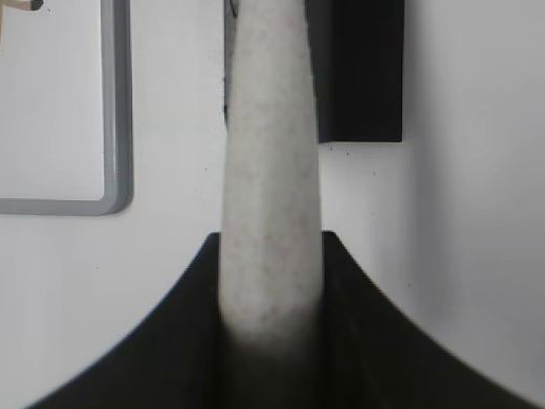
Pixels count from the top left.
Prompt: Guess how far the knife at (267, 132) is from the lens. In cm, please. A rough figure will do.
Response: approximately 10 centimeters

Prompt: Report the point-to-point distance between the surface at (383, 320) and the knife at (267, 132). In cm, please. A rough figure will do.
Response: approximately 4 centimeters

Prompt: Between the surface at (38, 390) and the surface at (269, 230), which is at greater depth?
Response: the surface at (38, 390)

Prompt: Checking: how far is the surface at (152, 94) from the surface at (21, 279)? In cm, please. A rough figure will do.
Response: approximately 12 centimeters

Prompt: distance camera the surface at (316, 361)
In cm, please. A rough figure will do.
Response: approximately 9 centimeters

